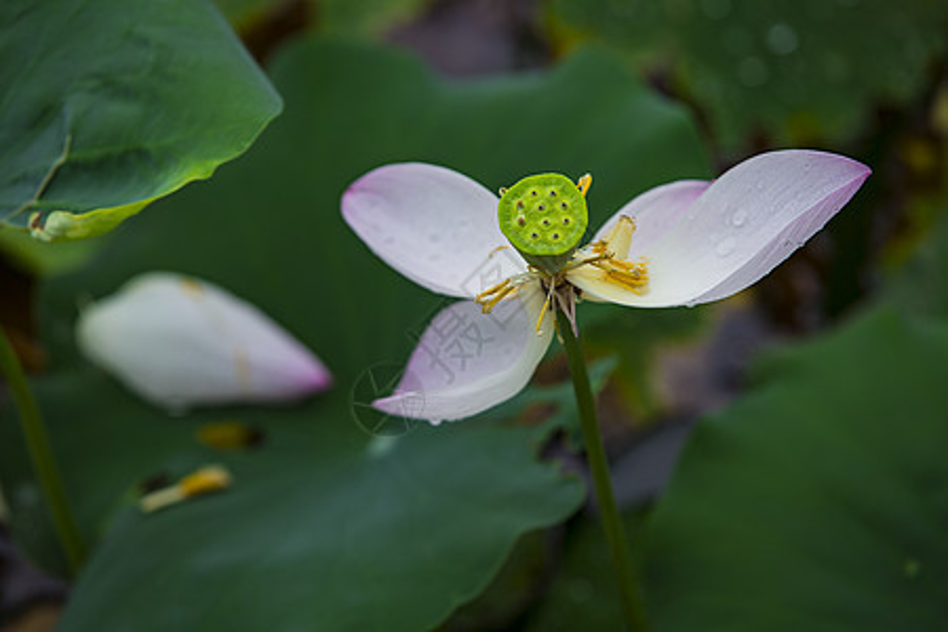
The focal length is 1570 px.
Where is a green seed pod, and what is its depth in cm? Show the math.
Pixel: (544, 218)
Edges: (534, 175), (557, 270)
Size in pixels = √((557 − 534)² + (270 − 175)²) = 98 px
Physical size ≈ 3.1 cm
Distance = focal length × physical size ÷ size in pixels = 1570 × 3.1 ÷ 98 = 49.7 cm
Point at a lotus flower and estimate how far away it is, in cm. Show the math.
Pixel: (557, 272)
Edges: (401, 272), (869, 171)
Size in pixels = √((869 − 401)² + (272 − 171)²) = 479 px
Physical size ≈ 15.3 cm
Distance = focal length × physical size ÷ size in pixels = 1570 × 15.3 ÷ 479 = 50.1 cm
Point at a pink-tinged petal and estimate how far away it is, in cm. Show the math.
Pixel: (742, 228)
Edges: (614, 302), (854, 161)
Size in pixels = √((854 − 614)² + (302 − 161)²) = 278 px
Physical size ≈ 8.5 cm
Distance = focal length × physical size ÷ size in pixels = 1570 × 8.5 ÷ 278 = 48.0 cm
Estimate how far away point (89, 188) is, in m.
0.584
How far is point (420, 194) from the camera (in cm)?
51.6
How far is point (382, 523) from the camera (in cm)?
65.9
